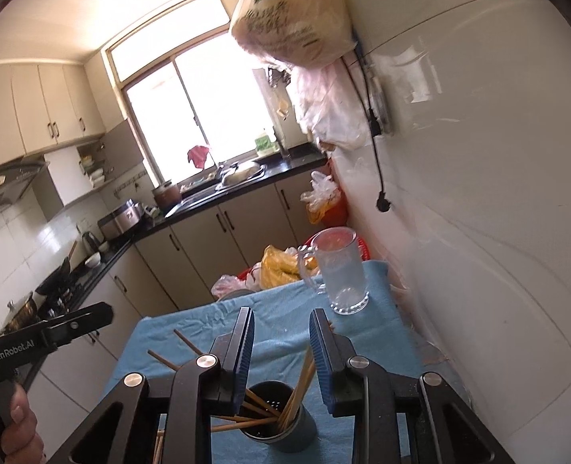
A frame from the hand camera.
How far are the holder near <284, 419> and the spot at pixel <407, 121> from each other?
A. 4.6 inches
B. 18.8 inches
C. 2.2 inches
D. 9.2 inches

B

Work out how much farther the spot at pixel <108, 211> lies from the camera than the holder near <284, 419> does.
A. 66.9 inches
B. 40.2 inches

A

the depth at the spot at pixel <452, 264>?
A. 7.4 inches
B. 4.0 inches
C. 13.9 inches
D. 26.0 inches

C

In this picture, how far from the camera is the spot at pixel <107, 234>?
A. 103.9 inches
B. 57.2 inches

B

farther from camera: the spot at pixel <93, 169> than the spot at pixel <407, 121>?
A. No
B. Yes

B

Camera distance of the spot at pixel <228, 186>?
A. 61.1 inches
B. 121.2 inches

A

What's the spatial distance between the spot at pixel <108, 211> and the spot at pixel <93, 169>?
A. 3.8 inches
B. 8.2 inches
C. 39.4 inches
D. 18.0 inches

D

